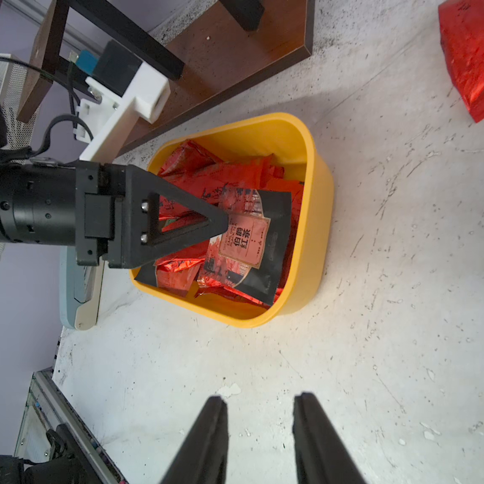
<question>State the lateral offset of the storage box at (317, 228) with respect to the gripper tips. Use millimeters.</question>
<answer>right 45</answer>
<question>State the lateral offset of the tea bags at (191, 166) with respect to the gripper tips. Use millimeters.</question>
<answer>left 76</answer>
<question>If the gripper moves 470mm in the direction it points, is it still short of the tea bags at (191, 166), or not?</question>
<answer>no</answer>
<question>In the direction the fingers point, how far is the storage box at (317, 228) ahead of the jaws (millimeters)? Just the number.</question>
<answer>144</answer>
